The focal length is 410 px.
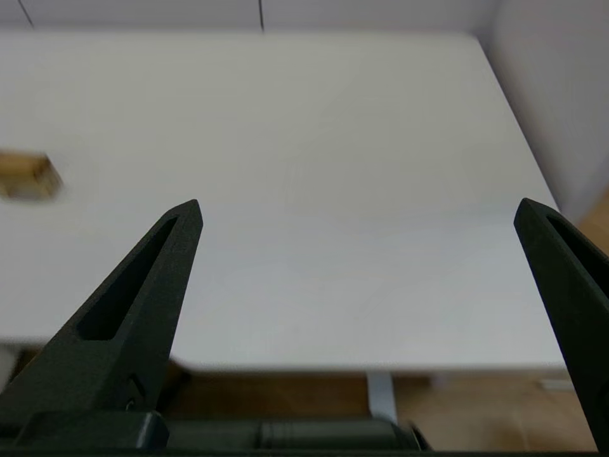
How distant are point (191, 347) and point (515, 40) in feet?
2.14

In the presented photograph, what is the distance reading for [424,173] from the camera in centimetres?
51.4

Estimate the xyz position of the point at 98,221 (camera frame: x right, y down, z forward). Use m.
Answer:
(-0.228, -0.007, 0.462)

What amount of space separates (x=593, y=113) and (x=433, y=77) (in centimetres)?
26.0

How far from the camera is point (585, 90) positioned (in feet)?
1.55

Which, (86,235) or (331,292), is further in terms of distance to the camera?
(86,235)

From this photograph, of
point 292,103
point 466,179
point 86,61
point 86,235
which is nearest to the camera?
point 86,235

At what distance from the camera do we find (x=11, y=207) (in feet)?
1.57

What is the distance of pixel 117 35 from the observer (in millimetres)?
733

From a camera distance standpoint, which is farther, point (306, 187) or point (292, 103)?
point (292, 103)

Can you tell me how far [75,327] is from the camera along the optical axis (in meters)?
0.08

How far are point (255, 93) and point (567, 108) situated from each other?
16.83 inches

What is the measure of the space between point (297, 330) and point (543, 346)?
22.7 centimetres

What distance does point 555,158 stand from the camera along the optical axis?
526mm

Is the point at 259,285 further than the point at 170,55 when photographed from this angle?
No

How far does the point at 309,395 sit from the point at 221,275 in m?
0.66

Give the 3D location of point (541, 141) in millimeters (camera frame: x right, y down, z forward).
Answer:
(331, -122, 559)

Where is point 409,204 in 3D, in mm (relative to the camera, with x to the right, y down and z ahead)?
(124, -29, 480)

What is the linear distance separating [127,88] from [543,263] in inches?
25.84

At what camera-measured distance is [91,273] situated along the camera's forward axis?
420 mm

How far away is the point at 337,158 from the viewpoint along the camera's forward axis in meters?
0.53

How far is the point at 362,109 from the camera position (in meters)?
0.60

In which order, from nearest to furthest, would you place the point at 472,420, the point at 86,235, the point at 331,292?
1. the point at 331,292
2. the point at 86,235
3. the point at 472,420
